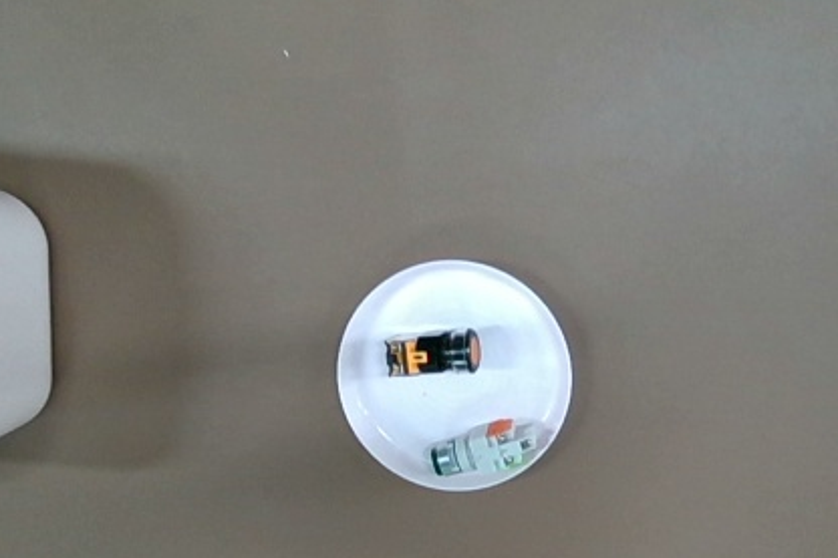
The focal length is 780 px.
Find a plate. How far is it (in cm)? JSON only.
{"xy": [401, 415], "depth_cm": 63.3}
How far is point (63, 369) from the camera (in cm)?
64.8
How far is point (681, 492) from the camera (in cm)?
63.3
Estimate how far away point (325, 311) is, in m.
0.627
